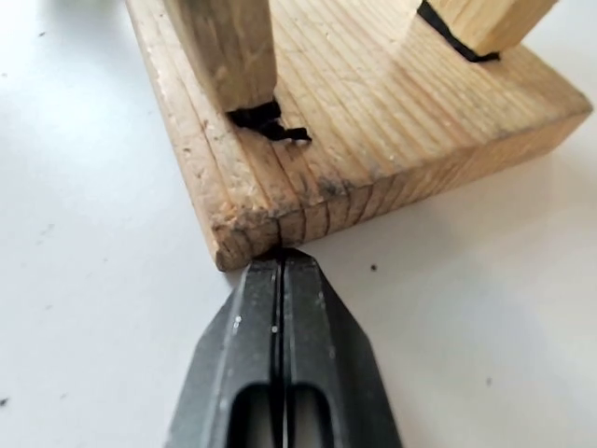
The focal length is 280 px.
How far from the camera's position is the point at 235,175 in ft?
0.280

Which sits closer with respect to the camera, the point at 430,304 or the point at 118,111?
the point at 430,304

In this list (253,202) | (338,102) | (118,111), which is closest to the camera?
(253,202)

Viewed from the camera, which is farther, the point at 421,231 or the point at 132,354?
the point at 421,231

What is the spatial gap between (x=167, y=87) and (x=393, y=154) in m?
0.081

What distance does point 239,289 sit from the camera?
0.236ft

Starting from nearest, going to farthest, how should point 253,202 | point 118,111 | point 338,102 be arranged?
1. point 253,202
2. point 338,102
3. point 118,111

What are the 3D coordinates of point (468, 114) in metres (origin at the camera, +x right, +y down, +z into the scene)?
(0.065, -0.046, 0.104)

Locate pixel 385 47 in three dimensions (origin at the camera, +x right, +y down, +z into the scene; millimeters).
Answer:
(40, -81, 120)

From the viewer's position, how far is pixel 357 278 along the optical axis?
0.317 ft

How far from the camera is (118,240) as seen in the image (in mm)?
99

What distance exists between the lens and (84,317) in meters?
0.088

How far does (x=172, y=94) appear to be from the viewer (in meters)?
0.098

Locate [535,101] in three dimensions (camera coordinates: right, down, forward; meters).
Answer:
(0.097, -0.055, 0.111)

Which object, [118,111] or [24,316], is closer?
[24,316]

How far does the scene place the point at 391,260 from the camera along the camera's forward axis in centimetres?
10.0

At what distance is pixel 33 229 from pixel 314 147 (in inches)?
4.06

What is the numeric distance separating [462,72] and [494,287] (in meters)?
0.087

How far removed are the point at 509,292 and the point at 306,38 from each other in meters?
0.127

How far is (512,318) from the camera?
0.317ft

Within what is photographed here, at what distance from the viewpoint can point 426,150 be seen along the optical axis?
3.70 inches

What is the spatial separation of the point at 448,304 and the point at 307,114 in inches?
3.17

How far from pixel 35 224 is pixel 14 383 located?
0.174 ft
